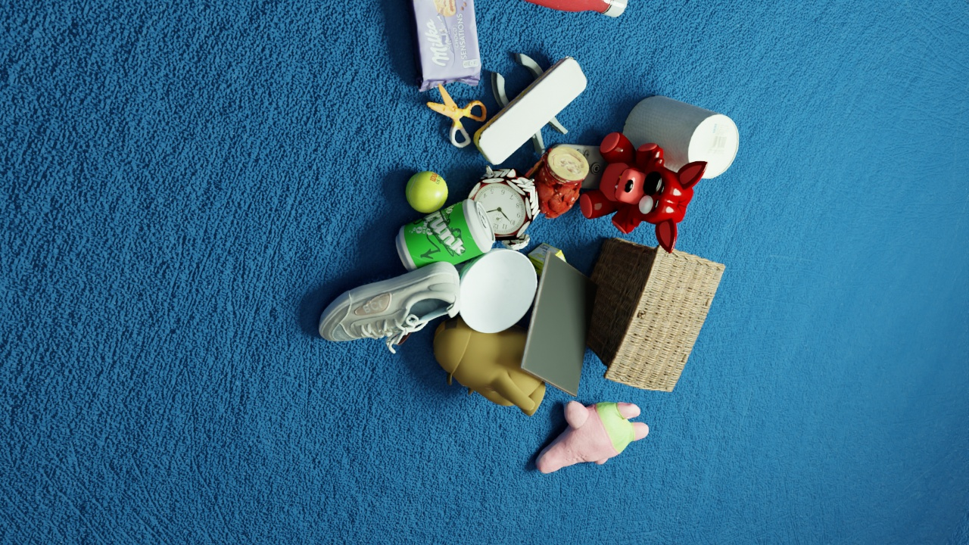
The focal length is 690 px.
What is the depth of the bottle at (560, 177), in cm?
114.4
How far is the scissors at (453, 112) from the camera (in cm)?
107.2
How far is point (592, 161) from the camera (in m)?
1.21
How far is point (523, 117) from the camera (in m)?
1.09
